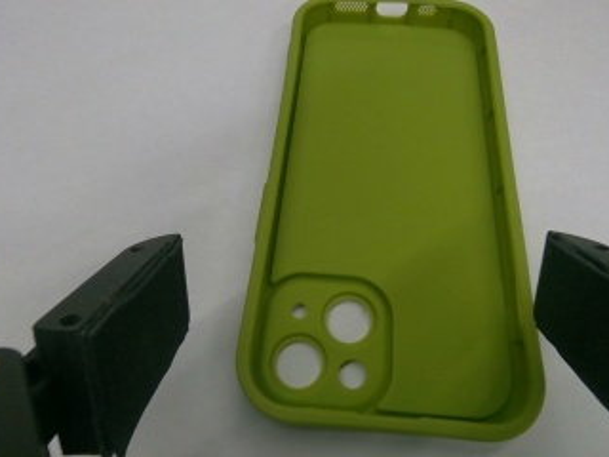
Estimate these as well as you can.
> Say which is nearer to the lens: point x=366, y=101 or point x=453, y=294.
point x=453, y=294
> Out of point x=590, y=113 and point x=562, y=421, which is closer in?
point x=562, y=421
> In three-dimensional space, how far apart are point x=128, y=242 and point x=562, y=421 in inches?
5.3
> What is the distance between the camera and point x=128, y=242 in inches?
5.3
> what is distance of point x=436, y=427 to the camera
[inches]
4.0
